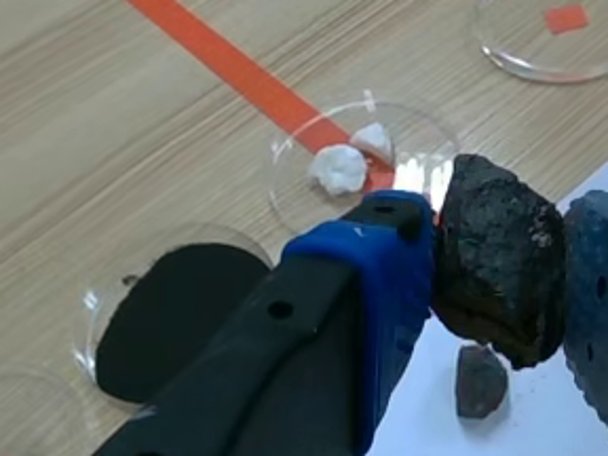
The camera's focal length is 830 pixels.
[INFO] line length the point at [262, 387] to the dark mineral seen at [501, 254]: 2.7 inches
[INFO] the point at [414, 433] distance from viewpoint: 11.8 inches
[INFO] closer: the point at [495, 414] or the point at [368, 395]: the point at [368, 395]
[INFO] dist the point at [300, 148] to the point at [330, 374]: 11.5 inches
